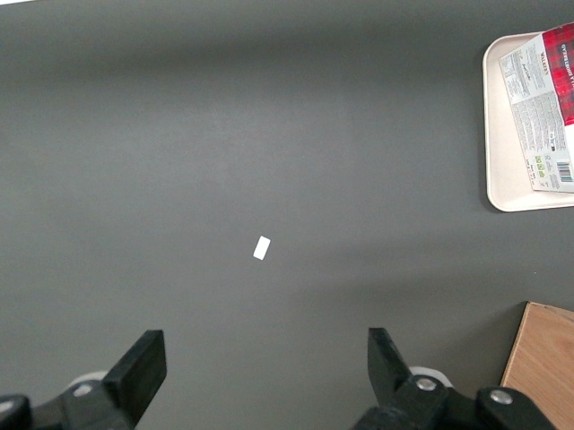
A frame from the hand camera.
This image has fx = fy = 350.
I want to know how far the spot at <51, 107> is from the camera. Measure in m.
0.549m
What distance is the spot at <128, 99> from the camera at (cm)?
54.6cm
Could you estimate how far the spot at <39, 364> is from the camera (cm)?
61.0cm
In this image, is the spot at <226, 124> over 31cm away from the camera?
yes
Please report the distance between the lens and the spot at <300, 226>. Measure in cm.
56.2cm
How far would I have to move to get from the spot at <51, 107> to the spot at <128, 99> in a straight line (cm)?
12.5cm
